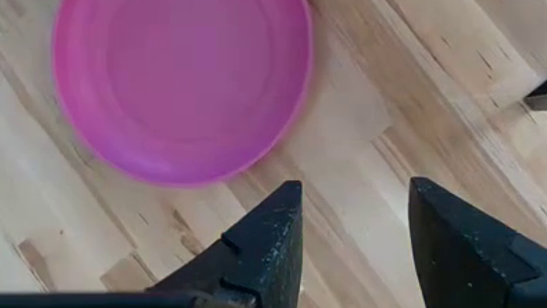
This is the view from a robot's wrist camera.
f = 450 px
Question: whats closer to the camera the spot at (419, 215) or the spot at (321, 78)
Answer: spot at (419, 215)

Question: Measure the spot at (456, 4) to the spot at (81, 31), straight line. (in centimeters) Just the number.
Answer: 27.8

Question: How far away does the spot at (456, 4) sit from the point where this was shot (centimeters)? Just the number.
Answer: 29.6

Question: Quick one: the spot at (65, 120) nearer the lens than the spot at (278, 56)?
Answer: No.

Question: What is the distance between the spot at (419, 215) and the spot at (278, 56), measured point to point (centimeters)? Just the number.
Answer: 24.5

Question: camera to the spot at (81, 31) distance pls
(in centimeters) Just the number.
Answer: 35.0

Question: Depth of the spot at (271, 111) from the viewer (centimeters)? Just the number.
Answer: 32.6

